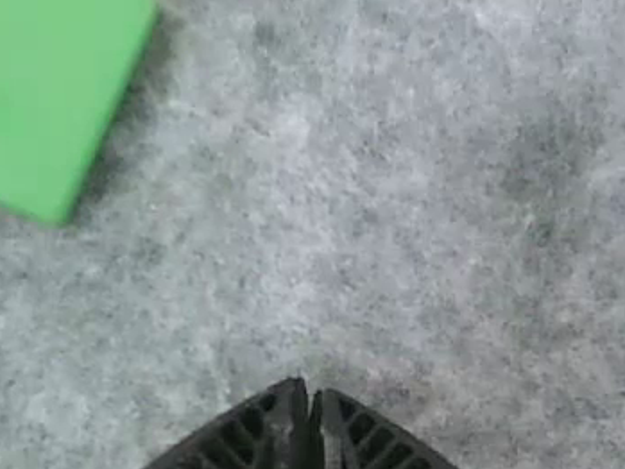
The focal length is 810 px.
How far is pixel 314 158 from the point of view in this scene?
0.432 ft

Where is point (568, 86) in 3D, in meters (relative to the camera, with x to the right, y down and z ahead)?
(0.046, -0.026, 0.143)

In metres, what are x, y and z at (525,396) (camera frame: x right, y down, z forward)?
(0.038, 0.029, 0.139)

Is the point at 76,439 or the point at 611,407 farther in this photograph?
the point at 611,407

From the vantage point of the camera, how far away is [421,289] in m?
0.135

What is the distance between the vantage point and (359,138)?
0.134 metres

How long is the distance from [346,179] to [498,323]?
3.7 cm

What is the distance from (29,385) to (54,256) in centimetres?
1.9

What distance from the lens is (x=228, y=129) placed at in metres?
0.129

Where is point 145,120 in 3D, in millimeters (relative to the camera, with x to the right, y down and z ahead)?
(-25, -17, 126)

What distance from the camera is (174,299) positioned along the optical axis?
12.6cm

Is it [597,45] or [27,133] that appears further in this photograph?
[597,45]

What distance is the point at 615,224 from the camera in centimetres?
14.4

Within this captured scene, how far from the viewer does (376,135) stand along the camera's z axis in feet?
0.441

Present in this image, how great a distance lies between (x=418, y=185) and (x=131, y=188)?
0.152ft

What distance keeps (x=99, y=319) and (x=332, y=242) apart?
0.038 meters

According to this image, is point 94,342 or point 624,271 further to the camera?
point 624,271

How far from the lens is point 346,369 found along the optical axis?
0.132 m

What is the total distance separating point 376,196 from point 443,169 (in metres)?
0.013

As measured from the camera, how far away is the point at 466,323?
0.137 meters

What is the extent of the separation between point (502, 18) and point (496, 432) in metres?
0.072
